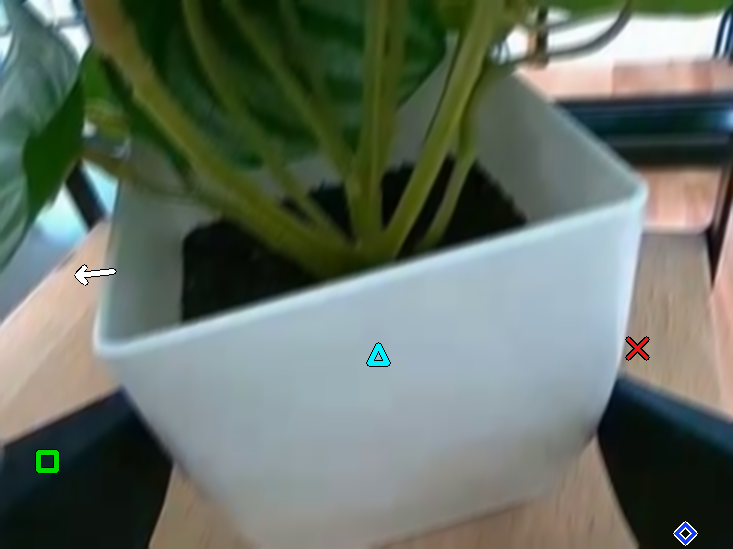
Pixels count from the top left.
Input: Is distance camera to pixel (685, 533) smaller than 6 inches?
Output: yes
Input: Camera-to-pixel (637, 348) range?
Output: approx. 6.0 inches
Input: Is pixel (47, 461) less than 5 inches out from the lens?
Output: yes
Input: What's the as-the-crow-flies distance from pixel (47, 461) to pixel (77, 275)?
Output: approx. 6.8 inches
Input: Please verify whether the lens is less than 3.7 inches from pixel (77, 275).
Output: no
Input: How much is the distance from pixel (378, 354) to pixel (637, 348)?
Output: approx. 3.7 inches
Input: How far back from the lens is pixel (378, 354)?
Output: approx. 3.1 inches
